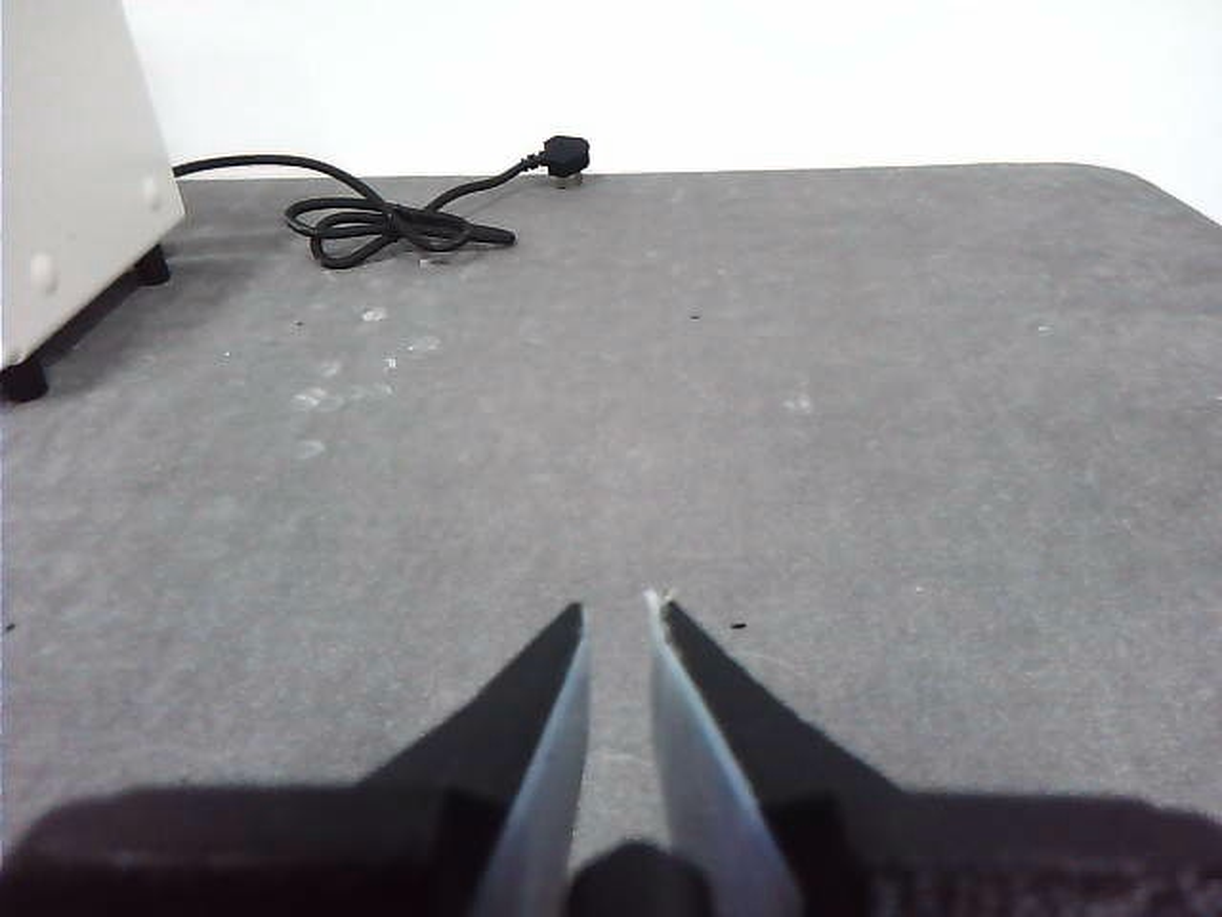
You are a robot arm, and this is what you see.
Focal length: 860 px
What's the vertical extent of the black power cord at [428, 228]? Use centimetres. 2.9
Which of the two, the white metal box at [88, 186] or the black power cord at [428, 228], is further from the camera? black power cord
